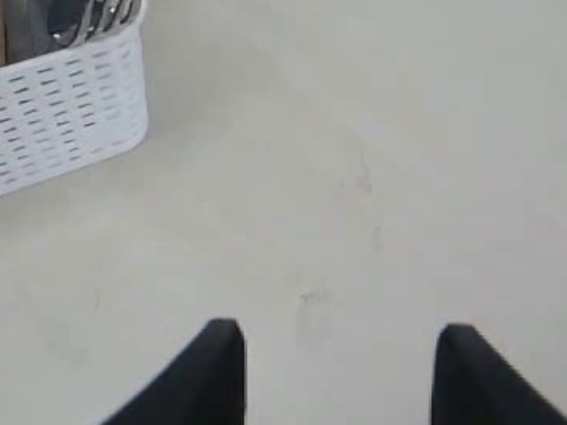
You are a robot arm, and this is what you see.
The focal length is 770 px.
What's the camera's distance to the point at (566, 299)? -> The point at (566, 299) appears at a camera distance of 33.7 centimetres.
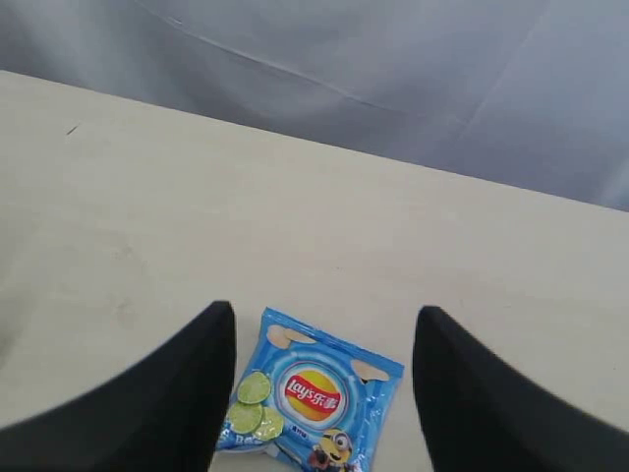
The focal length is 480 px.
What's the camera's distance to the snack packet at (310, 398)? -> The snack packet at (310, 398) appears at a camera distance of 37.9 centimetres.
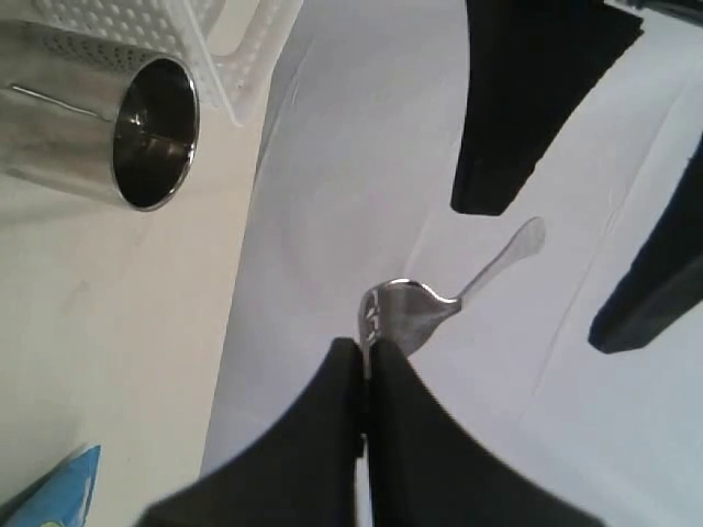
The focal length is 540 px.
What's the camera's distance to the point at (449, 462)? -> The point at (449, 462) appears at a camera distance of 7.0 centimetres.
